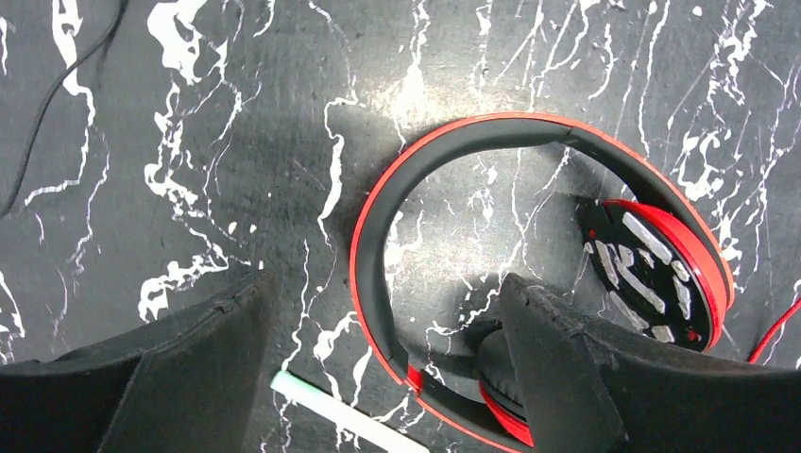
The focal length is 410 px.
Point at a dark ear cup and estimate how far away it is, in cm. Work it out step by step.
Location: (493, 360)
Opposite edges: (486, 337), (506, 410)
Span in pixels = sqrt((506 - 486)^2 + (410 - 337)^2) = 76 px
Real span ≈ 4.2 cm
Depth = focal length * real span / span in pixels = 410 * 4.2 / 76 = 22.7 cm
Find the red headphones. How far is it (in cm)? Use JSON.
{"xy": [663, 271], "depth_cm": 19.0}
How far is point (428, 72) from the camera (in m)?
0.23
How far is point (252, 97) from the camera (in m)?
0.22
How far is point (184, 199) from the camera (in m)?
0.23
